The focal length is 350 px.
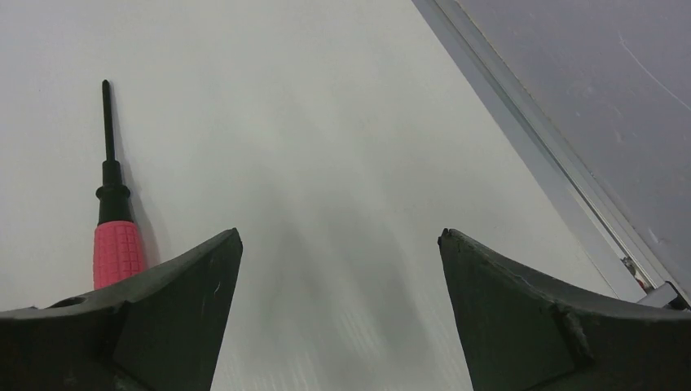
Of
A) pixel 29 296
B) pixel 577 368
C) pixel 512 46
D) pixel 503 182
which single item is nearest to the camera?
pixel 577 368

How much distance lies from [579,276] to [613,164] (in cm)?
11.3

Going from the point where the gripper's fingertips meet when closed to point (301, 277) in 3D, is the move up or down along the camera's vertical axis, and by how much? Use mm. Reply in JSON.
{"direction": "down", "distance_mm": 28}

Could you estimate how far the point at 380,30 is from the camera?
0.886ft

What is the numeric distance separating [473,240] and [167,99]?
207 mm

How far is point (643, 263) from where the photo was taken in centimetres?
25.0

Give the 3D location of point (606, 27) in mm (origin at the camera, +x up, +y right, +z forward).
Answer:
(119, 184, 245)

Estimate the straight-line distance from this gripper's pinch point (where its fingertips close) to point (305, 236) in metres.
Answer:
0.059

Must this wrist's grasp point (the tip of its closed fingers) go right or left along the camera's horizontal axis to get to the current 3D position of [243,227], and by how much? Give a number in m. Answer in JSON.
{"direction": "left", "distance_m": 0.056}

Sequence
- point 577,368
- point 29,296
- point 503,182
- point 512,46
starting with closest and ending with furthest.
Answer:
point 577,368 < point 29,296 < point 503,182 < point 512,46

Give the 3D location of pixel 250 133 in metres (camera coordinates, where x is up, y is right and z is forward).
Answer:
(0.041, -0.060, 0.226)

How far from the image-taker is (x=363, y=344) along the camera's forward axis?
0.185 meters

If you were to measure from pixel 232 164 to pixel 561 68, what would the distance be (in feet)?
0.855

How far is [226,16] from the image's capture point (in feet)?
0.854

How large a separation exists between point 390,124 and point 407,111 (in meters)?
0.017

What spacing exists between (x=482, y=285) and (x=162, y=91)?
22.5cm

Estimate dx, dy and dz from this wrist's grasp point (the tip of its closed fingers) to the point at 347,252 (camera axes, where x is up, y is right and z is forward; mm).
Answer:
(-15, 4, 54)

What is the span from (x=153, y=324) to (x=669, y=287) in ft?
1.059

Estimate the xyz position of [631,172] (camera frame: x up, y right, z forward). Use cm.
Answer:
(1.8, 21.6, 26.2)

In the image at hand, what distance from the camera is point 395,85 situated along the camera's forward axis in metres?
0.251

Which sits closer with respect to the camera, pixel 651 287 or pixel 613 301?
pixel 613 301

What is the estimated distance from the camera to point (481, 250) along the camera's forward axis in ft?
0.371

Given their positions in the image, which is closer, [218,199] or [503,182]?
[218,199]

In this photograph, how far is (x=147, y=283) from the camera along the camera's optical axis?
8.7cm

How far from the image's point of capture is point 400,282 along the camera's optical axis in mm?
200

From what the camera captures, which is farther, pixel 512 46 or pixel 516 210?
pixel 512 46

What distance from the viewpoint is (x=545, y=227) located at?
8.76 inches
